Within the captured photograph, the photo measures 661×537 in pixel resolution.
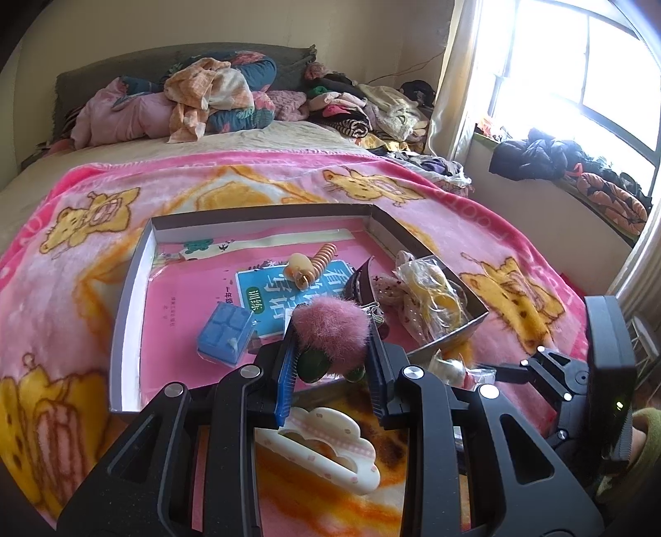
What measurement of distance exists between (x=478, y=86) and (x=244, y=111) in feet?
5.23

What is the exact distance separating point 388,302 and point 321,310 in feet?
0.45

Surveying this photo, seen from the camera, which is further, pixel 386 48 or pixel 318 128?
pixel 386 48

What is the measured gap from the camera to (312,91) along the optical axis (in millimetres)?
1450

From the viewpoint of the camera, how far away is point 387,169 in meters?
0.67

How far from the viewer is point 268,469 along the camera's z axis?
0.367ft

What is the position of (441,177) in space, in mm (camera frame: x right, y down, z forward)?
(610, -468, 1249)

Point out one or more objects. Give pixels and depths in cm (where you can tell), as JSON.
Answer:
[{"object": "beige spiral hair tie", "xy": [316, 262]}, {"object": "blue case", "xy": [225, 333], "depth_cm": 15.9}, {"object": "shallow cardboard box", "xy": [132, 289], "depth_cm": 16.4}, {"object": "pink fluffy pom-pom ornament", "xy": [333, 326], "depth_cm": 9.7}, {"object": "cloud-shaped cream hair clip", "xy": [331, 446], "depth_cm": 11.2}]

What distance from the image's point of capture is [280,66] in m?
1.47

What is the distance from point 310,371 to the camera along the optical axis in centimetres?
9.7

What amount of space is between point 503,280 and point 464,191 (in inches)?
47.00

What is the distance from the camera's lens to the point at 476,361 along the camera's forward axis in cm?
20.2

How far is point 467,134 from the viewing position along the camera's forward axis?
1496 millimetres

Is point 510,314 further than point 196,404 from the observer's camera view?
Yes

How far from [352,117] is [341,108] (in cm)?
9.2

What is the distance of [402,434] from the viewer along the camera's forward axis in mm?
144

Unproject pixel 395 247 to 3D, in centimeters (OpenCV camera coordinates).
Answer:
(8.4, -2.1, 32.2)

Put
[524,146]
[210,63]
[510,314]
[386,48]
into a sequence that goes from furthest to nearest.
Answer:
1. [386,48]
2. [524,146]
3. [210,63]
4. [510,314]
